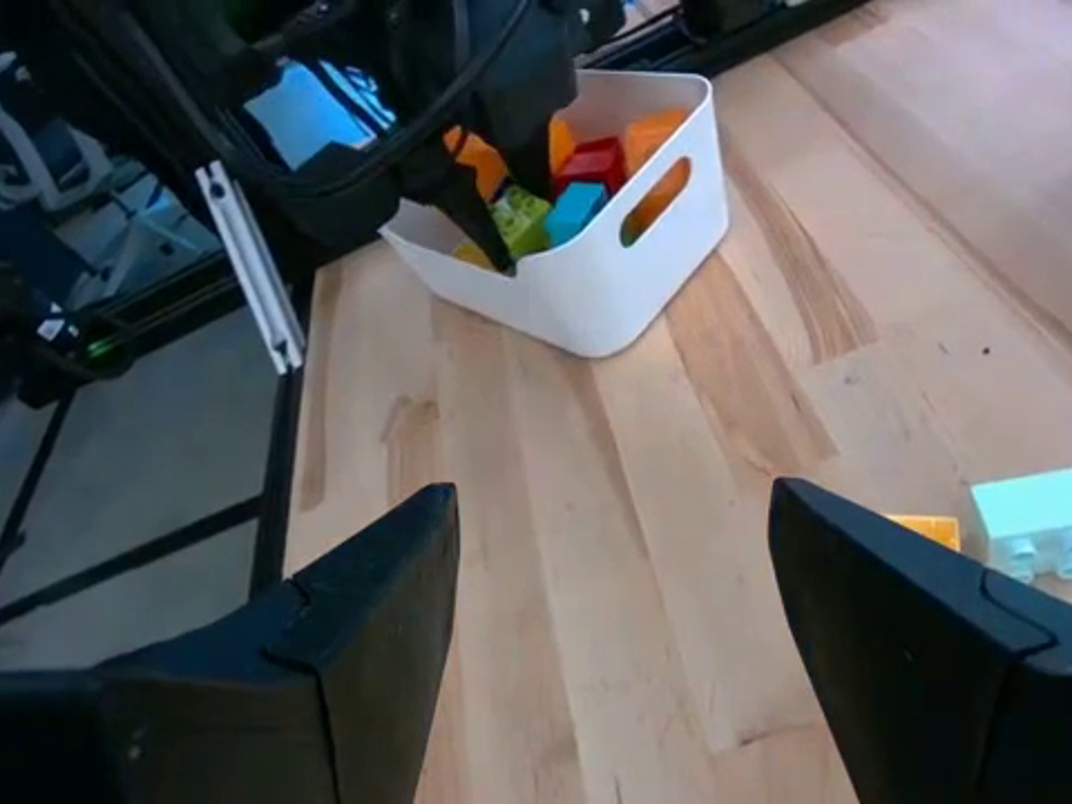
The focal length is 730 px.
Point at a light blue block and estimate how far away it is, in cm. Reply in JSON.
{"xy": [581, 199], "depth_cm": 36.4}
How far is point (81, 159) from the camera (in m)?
2.45
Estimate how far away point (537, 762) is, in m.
0.27
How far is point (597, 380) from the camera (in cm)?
37.6
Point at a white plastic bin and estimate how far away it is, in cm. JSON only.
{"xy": [588, 291], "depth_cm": 34.7}
